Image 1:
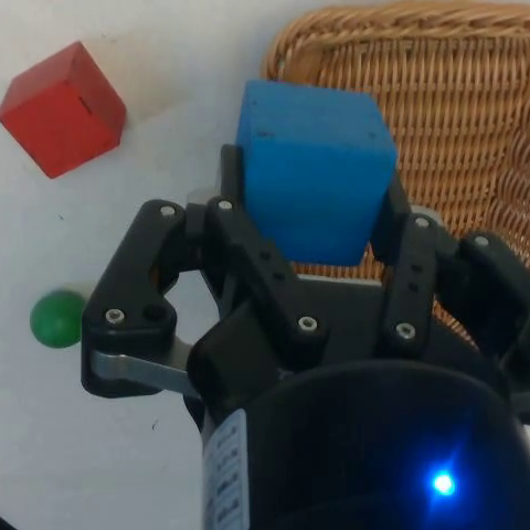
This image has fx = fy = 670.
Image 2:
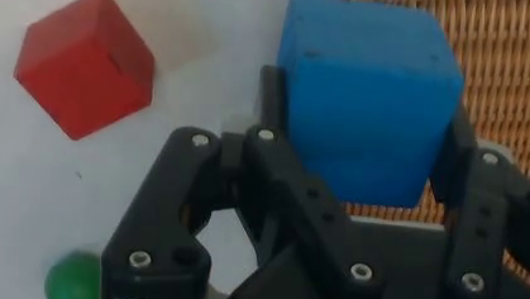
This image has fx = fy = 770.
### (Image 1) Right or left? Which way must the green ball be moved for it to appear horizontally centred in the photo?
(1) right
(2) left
1

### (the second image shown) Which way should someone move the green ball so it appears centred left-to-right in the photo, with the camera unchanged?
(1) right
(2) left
1

